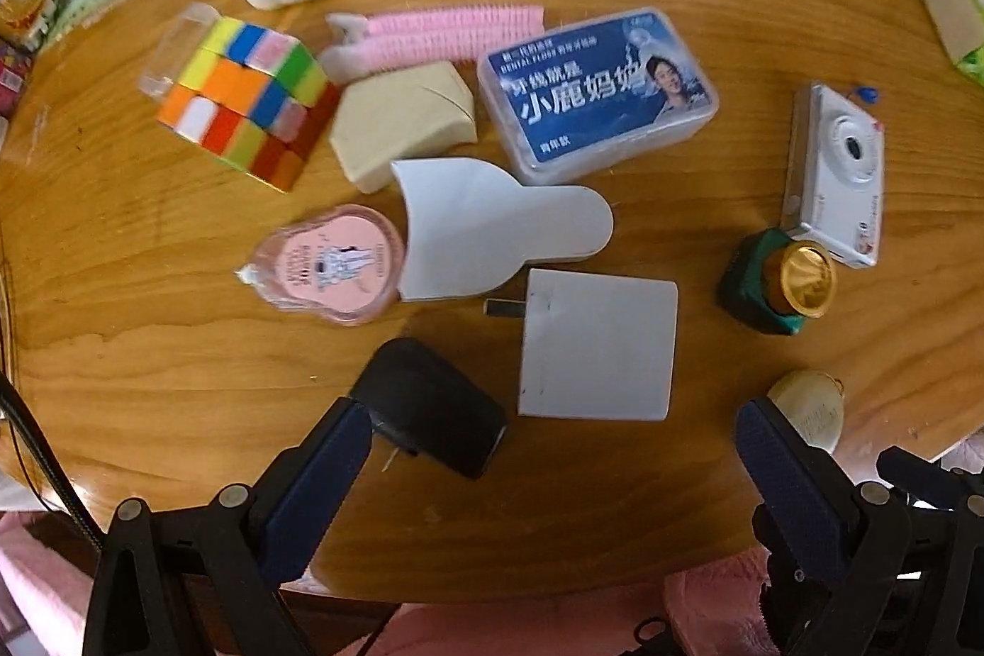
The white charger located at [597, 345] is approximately 58 mm in width.
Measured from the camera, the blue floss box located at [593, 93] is 160 mm away.
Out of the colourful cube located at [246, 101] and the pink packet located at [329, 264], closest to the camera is the colourful cube.
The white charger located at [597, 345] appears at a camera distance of 157 mm.
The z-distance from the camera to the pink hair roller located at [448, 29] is 170 mm.
